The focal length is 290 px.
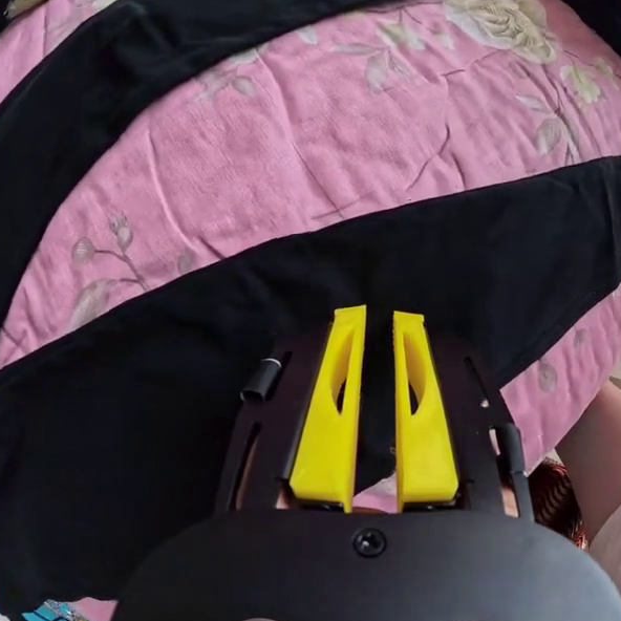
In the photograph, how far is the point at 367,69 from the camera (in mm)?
166

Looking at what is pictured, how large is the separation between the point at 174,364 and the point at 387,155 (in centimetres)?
17.4

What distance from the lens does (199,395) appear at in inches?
6.08

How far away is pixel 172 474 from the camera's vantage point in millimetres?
154

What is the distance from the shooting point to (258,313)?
0.504 ft

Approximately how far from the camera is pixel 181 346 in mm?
152

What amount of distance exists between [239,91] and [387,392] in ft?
0.686

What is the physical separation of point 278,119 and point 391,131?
73mm

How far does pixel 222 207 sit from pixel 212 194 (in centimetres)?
1.0

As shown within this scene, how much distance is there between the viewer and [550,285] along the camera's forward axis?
169 mm

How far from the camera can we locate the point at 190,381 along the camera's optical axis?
15.3 centimetres

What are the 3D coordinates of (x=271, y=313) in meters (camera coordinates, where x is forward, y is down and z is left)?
(0.154, 0.001, 0.021)

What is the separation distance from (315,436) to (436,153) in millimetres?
187

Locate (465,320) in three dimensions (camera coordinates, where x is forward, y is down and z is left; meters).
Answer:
(0.163, 0.006, -0.094)

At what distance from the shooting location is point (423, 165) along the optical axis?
168mm

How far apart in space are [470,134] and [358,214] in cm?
11.3

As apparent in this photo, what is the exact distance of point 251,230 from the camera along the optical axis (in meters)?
0.160

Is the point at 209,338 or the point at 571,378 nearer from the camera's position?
the point at 209,338

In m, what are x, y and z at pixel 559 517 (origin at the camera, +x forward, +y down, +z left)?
(0.296, 0.360, -0.393)
